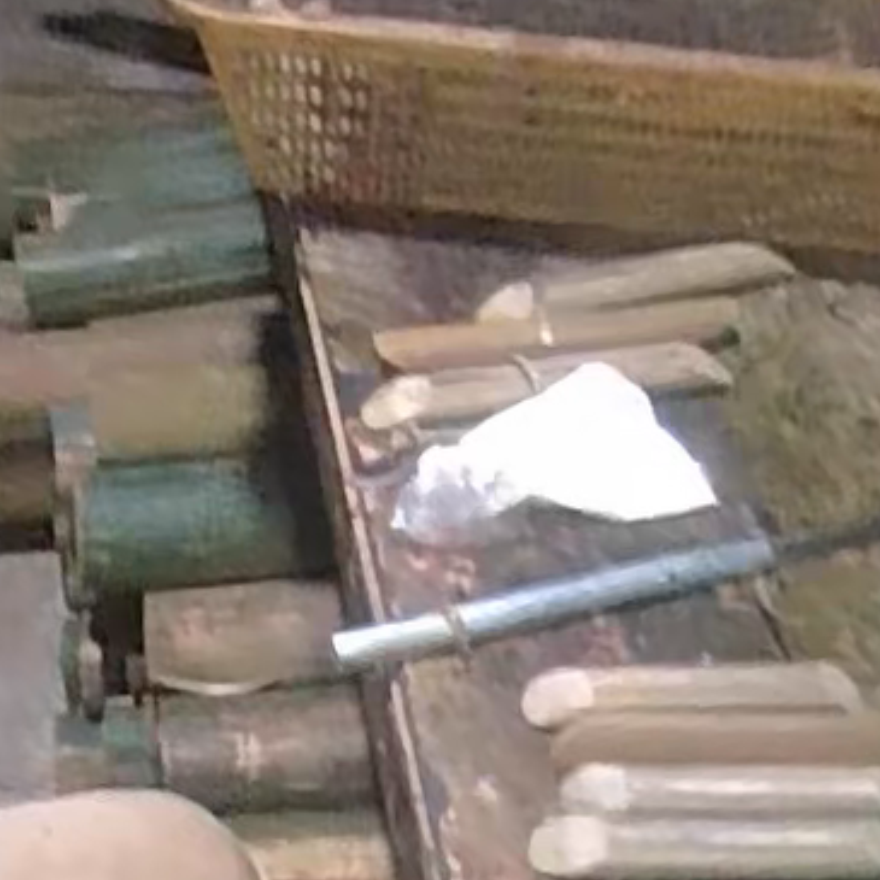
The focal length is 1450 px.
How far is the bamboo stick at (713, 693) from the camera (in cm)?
48.6
